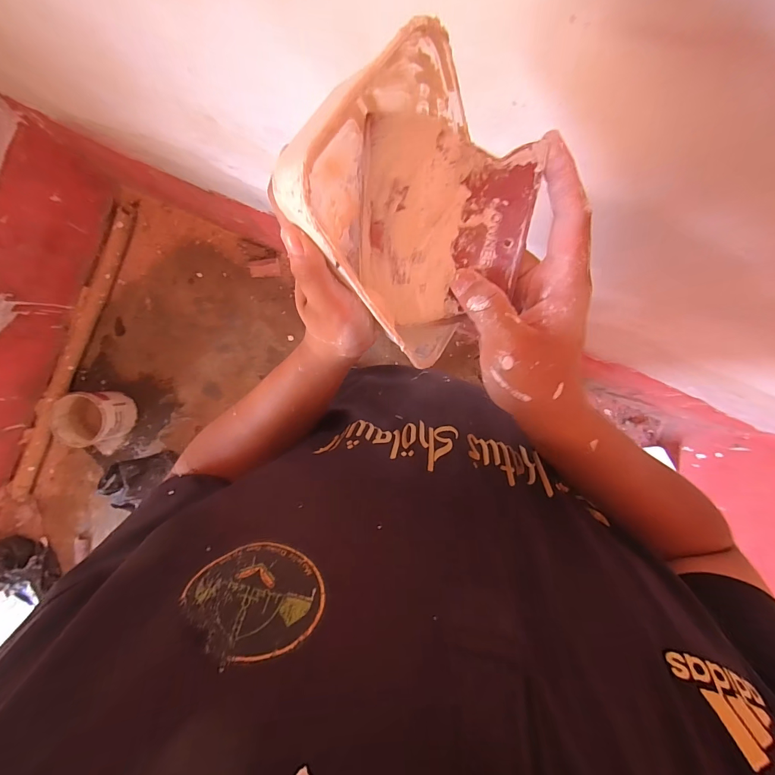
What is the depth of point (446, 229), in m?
0.230
